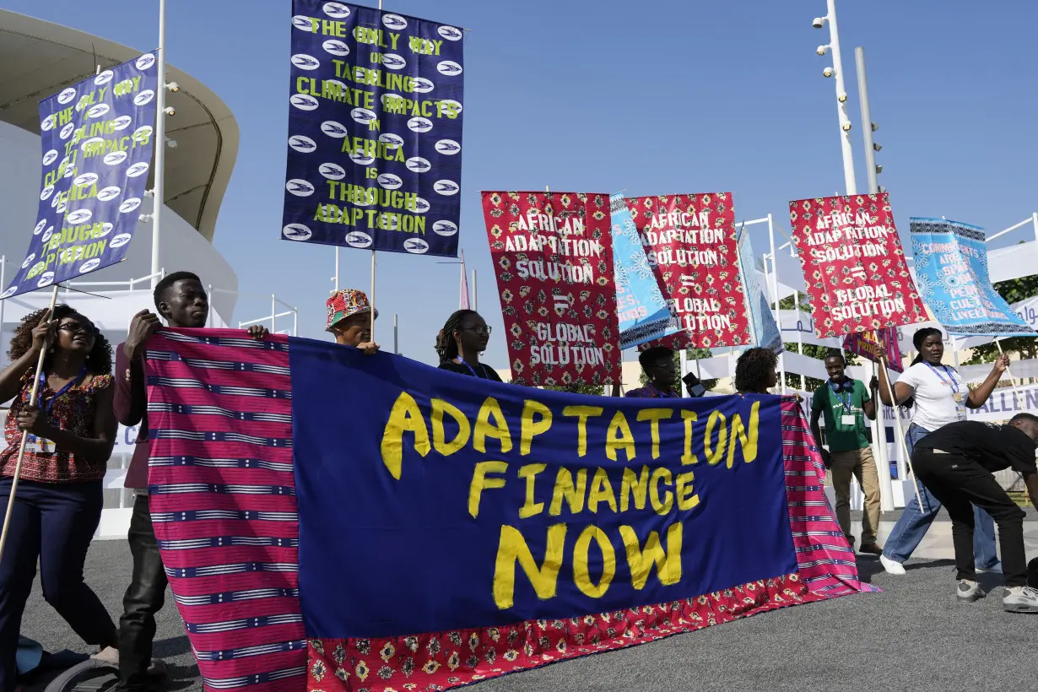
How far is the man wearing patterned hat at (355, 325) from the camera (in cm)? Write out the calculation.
Endpoints: (352, 288), (352, 347)
True span ≈ 28.9 cm
Span in pixels = 347 - 288 = 59 px
Focal length ≈ 900 px
Depth = focal length * true span / span in pixels = 900 * 28.9 / 59 = 440.8 cm
